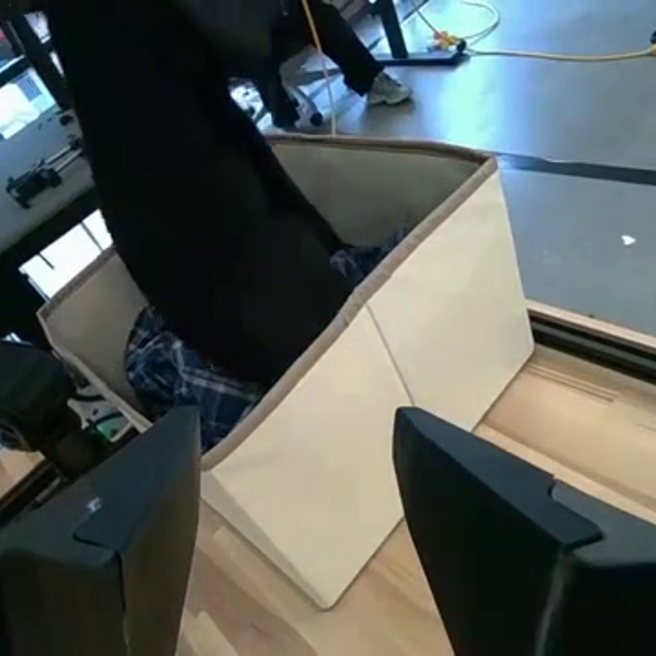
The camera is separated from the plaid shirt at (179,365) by 19.0 inches.
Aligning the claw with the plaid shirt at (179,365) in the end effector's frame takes 2.9 inches left and 5.6 inches down.
